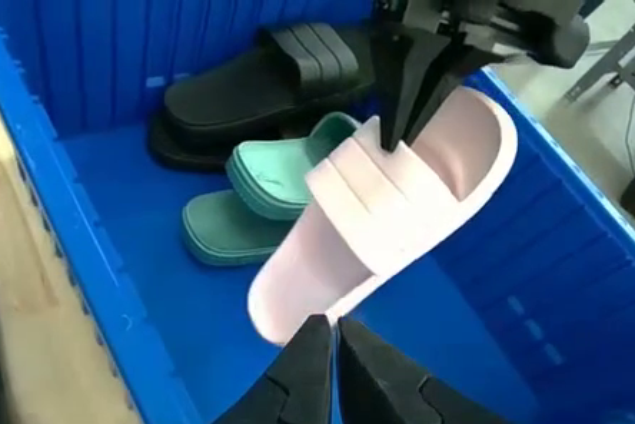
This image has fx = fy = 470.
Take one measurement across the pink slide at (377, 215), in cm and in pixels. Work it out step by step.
True span: about 9.2 cm
Edges: (331, 155), (412, 261)
Span in pixels = sqrt((412 - 331)^2 + (261 - 155)^2) = 133 px
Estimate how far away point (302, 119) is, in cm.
51.6
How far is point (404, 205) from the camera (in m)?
0.288
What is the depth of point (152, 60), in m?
0.480
